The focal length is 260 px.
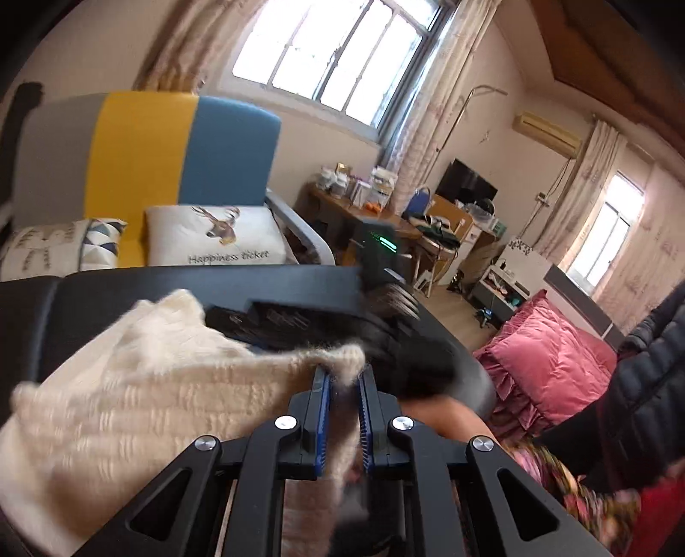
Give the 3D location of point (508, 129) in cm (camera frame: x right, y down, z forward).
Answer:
(190.1, -195.9, 205.4)

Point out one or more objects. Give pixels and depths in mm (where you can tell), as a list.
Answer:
- black table [257,287]: 539 mm
- pink cushion [552,364]: 843 mm
- dark jacket [651,373]
- cream knitted sweater [141,399]

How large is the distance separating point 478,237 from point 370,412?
277.3cm

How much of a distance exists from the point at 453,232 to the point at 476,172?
742 millimetres

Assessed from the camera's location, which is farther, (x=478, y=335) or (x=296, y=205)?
(x=478, y=335)

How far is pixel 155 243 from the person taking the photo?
677 millimetres

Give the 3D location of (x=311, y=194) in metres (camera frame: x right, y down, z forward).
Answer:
(-0.174, -0.642, 1.474)

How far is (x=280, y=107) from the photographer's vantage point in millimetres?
1050

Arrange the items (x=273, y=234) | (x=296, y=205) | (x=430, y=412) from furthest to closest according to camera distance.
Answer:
(x=296, y=205) > (x=273, y=234) > (x=430, y=412)

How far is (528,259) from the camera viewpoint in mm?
2237

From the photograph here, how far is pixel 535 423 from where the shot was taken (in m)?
0.743

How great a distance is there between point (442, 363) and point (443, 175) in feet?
7.568

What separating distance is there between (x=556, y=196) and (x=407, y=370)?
125.68 inches

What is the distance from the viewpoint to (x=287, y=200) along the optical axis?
1437 millimetres

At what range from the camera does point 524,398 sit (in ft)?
2.683

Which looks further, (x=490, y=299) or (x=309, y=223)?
(x=490, y=299)

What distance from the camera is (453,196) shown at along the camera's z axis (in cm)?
216.8

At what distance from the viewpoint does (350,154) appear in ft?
4.808
